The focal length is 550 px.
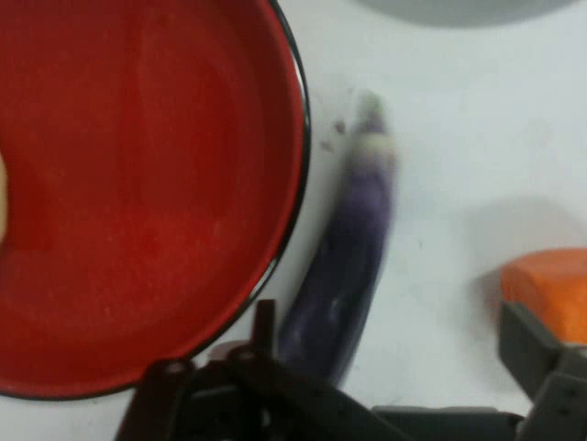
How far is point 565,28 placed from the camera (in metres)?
0.276

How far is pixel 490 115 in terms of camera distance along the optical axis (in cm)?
28.1

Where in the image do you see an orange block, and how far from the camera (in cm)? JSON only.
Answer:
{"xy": [550, 286], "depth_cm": 24.6}

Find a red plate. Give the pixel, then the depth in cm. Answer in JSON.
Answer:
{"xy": [138, 203], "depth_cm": 29.2}

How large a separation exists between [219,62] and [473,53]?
128 mm

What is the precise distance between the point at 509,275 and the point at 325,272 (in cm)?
9.1

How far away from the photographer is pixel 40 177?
0.295 meters

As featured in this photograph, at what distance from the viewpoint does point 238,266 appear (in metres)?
0.281

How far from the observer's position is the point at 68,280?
0.296 meters

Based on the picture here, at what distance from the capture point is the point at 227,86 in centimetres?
28.6

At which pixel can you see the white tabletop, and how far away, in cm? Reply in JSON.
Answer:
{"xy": [459, 120], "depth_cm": 28.2}

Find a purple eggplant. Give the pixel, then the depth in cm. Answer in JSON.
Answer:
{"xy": [344, 266], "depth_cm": 28.4}

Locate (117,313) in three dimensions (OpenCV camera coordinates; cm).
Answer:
(-9.3, 5.0, 29.4)

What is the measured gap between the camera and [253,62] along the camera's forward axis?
0.909 feet

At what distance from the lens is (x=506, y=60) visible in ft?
0.915

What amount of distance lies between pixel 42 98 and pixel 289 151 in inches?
5.32

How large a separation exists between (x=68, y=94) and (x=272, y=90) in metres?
0.109

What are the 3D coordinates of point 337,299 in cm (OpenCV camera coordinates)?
(2.2, 4.1, 28.4)
